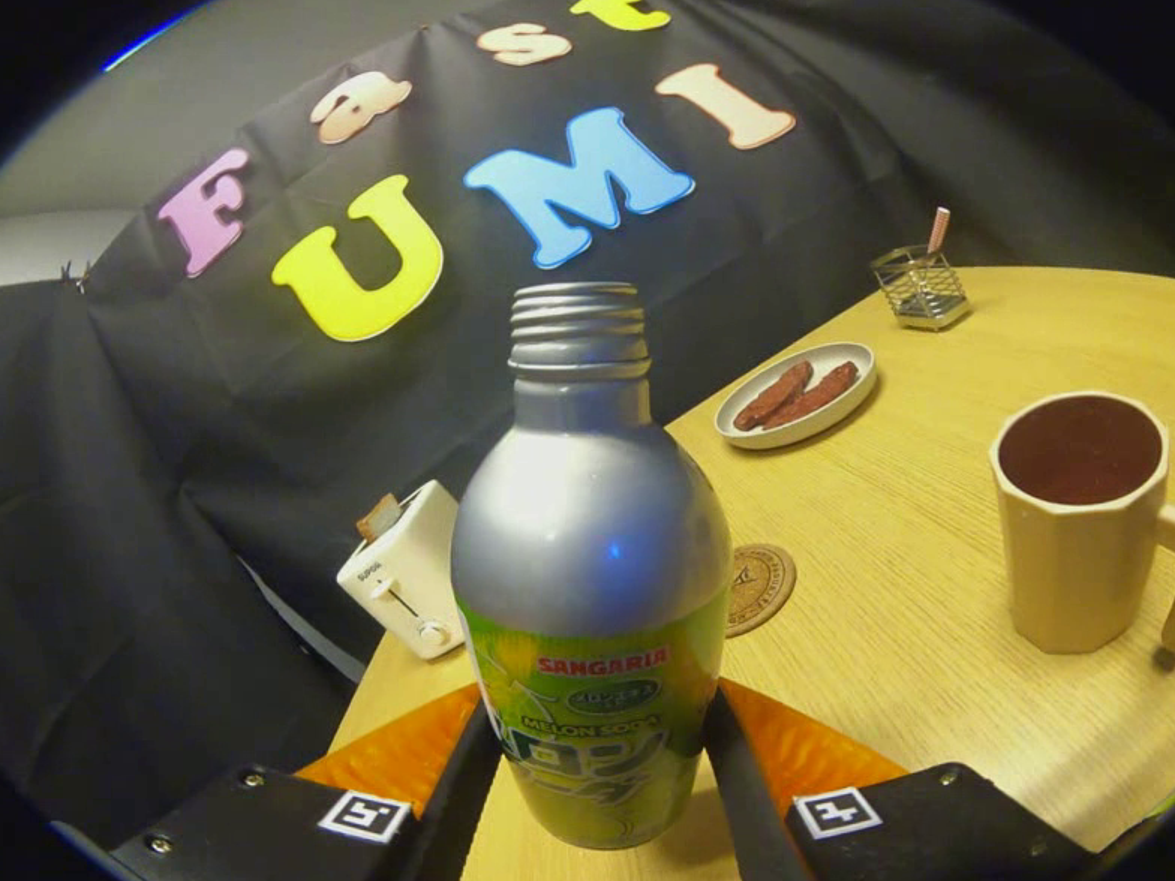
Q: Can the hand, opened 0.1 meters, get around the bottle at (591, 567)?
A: yes
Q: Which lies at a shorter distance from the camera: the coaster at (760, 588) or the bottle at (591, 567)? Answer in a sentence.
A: Of the bottle at (591, 567) and the coaster at (760, 588), the one nearer the lens is the bottle.
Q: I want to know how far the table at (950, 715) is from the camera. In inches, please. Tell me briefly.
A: The table at (950, 715) is at a depth of 6.2 inches.
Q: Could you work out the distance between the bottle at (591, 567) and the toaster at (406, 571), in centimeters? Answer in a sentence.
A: A straight line from the bottle at (591, 567) to the toaster at (406, 571) would be 40.4 centimeters long.
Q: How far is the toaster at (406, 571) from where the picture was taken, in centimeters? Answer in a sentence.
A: The toaster at (406, 571) has a depth from the camera of 43.5 centimeters.
